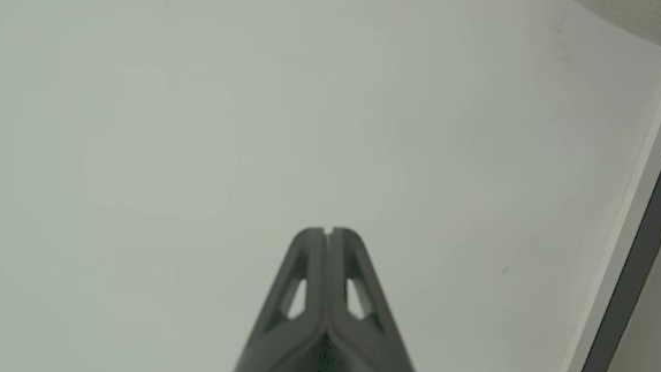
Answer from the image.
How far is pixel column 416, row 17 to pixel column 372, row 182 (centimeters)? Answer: around 18.8 centimeters
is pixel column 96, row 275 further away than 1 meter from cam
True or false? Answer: false
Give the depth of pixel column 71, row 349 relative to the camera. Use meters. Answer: around 0.730 meters
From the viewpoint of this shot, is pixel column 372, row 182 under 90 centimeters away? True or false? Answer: true
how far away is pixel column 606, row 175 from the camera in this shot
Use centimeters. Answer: around 66.6 centimeters
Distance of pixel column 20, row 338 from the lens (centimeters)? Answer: around 71.6 centimeters
